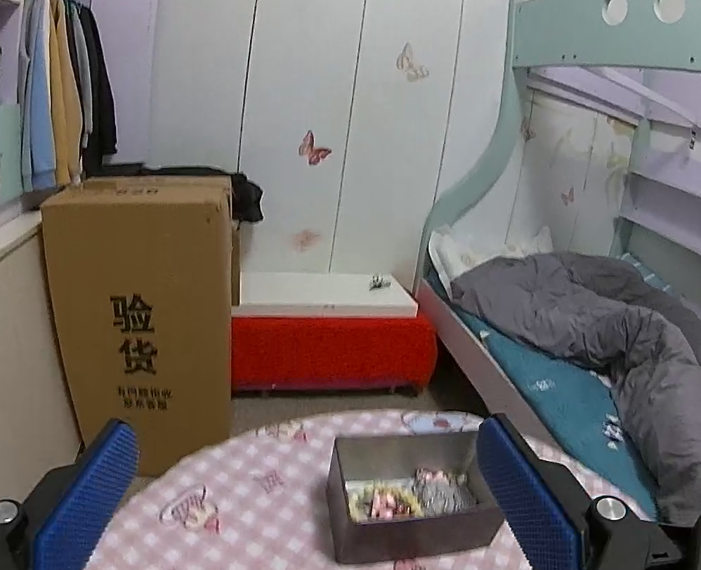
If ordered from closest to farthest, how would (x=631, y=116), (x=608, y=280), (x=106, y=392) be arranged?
(x=106, y=392) < (x=608, y=280) < (x=631, y=116)

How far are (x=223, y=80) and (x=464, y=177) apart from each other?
3.341 ft

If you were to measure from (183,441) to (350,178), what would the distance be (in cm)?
110.8

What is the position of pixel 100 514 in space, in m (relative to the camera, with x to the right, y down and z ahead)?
(-0.057, 0.053, 0.078)

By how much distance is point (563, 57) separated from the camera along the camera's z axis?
1232 millimetres

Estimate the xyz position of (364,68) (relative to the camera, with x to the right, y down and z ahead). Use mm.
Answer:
(66, -805, 1478)

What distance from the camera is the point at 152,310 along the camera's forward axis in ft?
3.038

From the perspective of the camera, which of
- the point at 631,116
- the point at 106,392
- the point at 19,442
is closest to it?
the point at 19,442

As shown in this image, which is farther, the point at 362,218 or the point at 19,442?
the point at 362,218

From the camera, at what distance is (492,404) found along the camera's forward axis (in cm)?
122.5

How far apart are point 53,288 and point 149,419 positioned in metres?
0.438

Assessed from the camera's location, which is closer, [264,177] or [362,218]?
[264,177]

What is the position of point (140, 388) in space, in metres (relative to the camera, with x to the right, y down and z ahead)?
(-0.534, 0.264, 0.999)

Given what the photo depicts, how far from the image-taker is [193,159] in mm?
1471

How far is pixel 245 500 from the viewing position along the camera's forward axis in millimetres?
345

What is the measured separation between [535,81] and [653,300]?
1004mm

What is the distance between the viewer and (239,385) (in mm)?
1468

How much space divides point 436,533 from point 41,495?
305 mm

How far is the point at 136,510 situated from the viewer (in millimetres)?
307

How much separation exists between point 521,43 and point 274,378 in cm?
161.5

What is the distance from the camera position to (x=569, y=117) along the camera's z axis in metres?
1.706

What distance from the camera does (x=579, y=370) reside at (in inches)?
46.56

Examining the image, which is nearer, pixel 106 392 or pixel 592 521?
pixel 592 521
